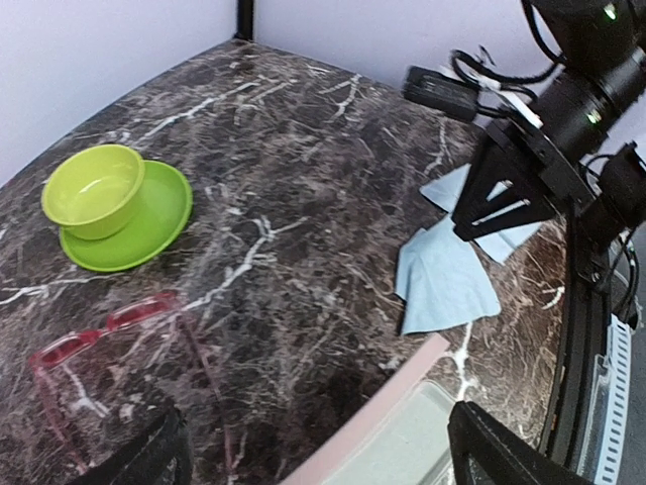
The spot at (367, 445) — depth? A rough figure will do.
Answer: 24 centimetres
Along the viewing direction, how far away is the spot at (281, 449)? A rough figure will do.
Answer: 23 centimetres
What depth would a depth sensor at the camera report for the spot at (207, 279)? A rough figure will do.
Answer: 31 centimetres
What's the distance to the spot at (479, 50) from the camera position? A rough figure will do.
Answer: 50 centimetres
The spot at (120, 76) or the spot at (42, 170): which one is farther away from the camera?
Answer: The spot at (120, 76)
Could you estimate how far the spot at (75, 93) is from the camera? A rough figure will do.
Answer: 42 centimetres
